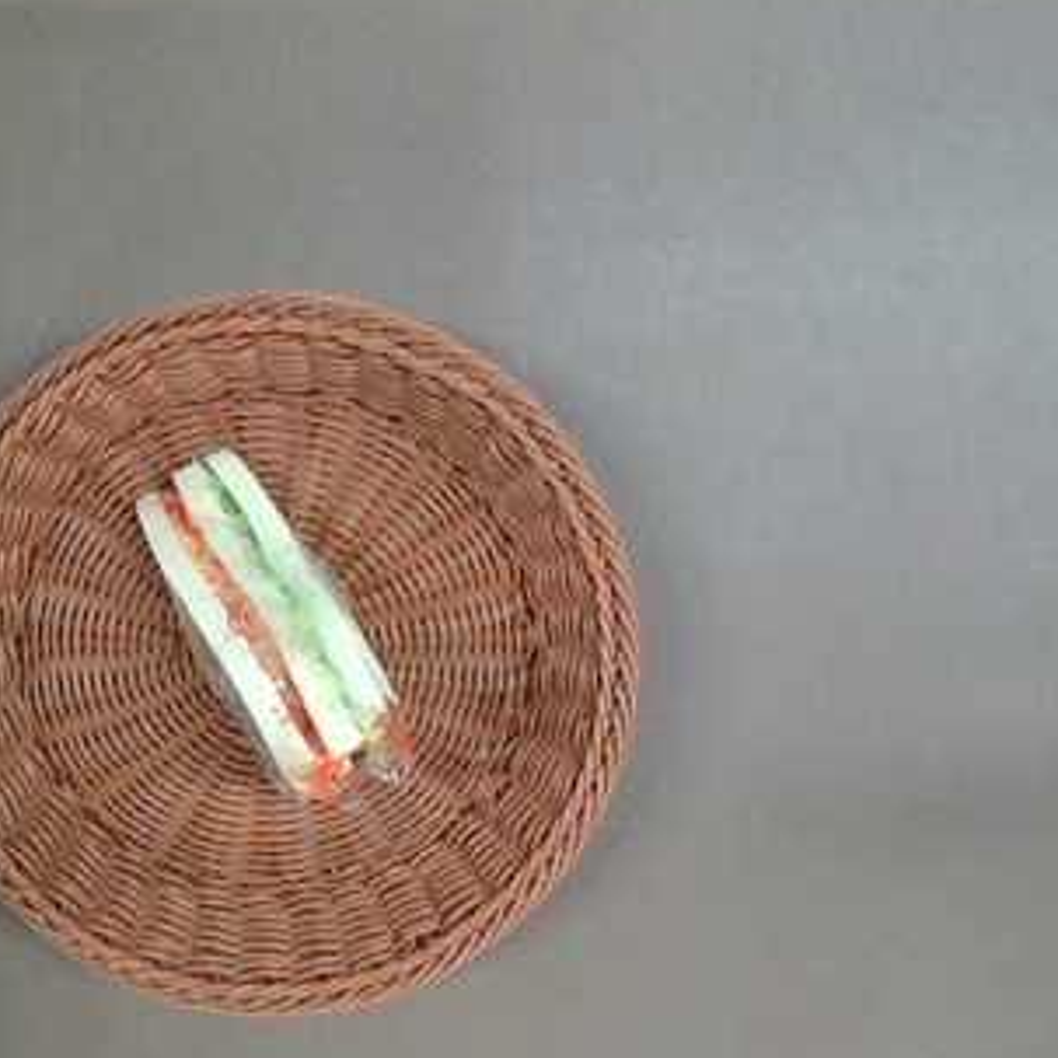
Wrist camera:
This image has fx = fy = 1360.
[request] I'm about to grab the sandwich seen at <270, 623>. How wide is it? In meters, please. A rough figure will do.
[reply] I'd put it at 0.05 meters.
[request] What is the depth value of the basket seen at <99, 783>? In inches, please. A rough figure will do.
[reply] Approximately 23 inches.
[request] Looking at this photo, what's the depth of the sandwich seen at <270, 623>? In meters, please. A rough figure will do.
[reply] I'd estimate 0.50 meters.
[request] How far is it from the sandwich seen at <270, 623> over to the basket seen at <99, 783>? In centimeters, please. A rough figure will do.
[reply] Just about 14 centimeters.
